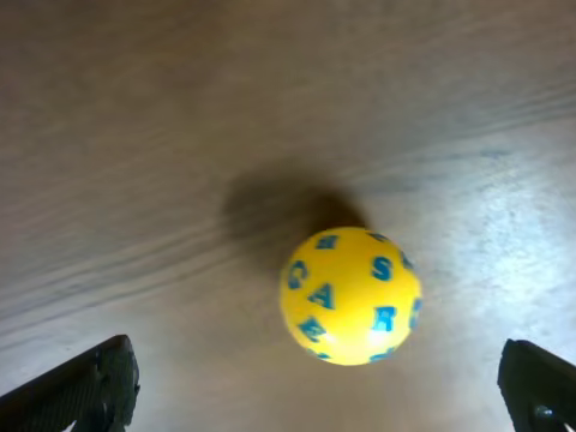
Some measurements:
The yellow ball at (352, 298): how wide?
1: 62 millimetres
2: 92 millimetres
1
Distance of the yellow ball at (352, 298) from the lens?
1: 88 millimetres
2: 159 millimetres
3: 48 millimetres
2
